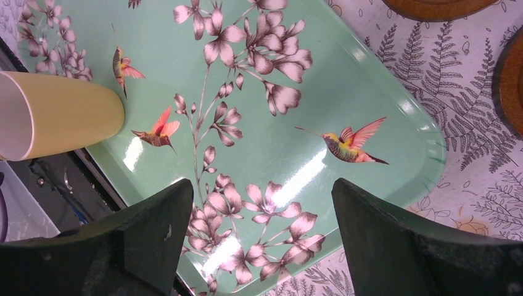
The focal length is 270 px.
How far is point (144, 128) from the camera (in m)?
0.314
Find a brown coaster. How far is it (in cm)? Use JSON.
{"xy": [507, 83], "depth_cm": 18.0}
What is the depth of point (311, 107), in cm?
23.9
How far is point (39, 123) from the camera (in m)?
0.227
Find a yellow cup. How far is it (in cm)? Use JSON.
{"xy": [62, 114], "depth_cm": 24.5}
